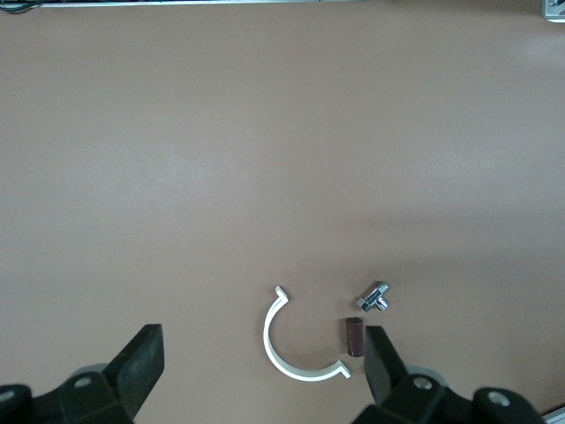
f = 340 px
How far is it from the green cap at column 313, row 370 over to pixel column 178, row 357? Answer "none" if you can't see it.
none
